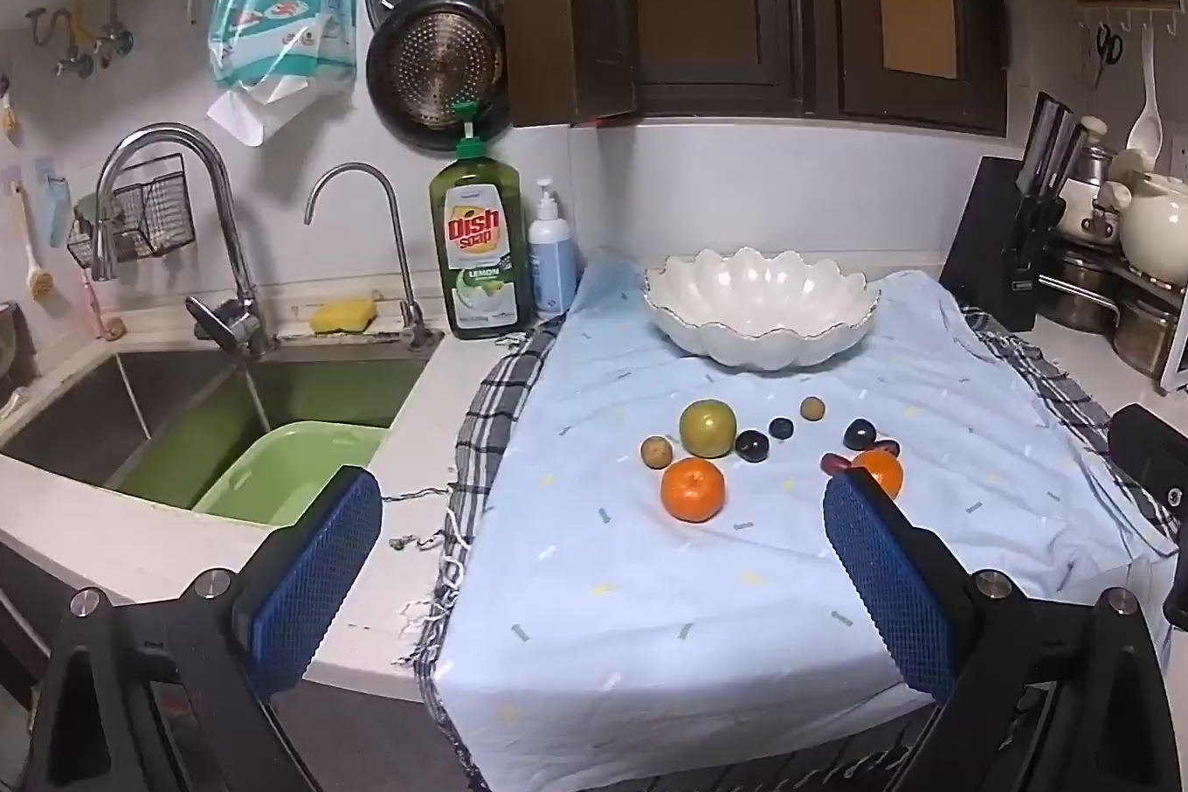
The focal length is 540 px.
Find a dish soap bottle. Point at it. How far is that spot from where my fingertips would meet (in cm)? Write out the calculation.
Where the fingertips would meet: at (601, 457), depth ≈ 13.1 cm
Dish soap bottle: at (475, 198), depth ≈ 60.2 cm
Forward = object depth - fingertip depth = 60.2 - 13.1 = 47.1 cm
Right of the fingertips ≈ -14.7 cm
Down from the fingertips ≈ -17.3 cm
Distance = √(forward² + right² + down²) = √(47.1² + (-14.7)² + (-17.3)²) = 52.3 cm
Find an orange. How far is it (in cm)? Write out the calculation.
Position in the image: (694, 486)
Opposite edges: (660, 489), (724, 489)
Size in the image = 724 - 660 = 64 px
Actual size ≈ 4.5 cm
Distance = focal length × actual size / size in the image = 540 × 4.5 / 64 = 38.0 cm
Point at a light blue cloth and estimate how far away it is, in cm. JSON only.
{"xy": [620, 640], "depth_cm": 26.9}
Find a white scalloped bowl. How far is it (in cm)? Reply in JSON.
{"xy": [742, 309], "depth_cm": 68.8}
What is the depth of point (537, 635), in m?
0.274
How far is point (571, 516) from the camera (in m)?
0.369
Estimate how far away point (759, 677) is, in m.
0.239
